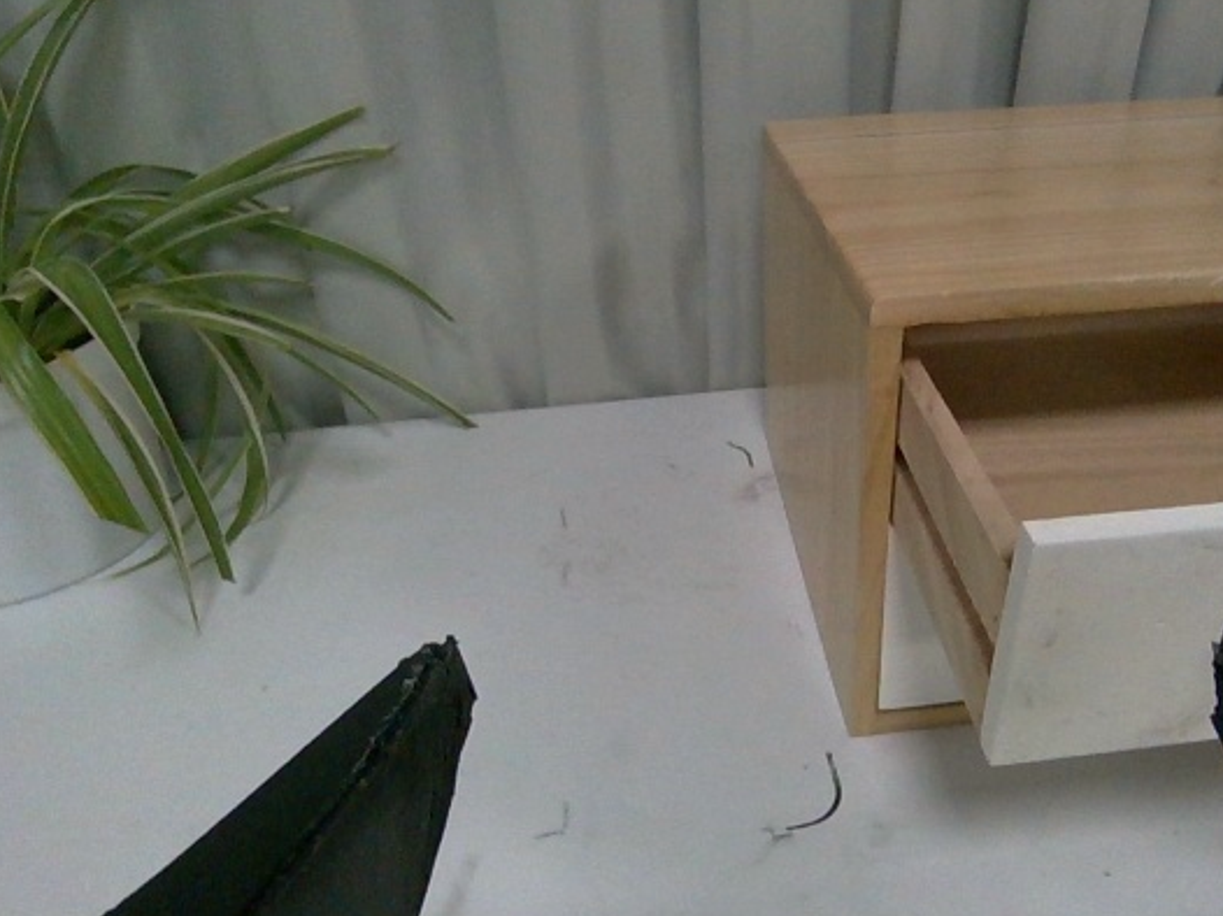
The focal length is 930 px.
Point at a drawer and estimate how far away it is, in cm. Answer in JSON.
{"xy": [1135, 477], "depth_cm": 34.8}
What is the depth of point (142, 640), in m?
0.469
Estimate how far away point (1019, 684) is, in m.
0.232
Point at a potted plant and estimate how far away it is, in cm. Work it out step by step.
Pixel: (103, 261)
Edge pixels: (8, 400), (332, 151)
Size in the image = sqrt((332 - 8)**2 + (400 - 151)**2) = 409 px
Actual size ~ 21.8 cm
Depth = focal length * actual size / size in the image = 930 * 21.8 / 409 = 49.6 cm
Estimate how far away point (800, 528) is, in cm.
49.2
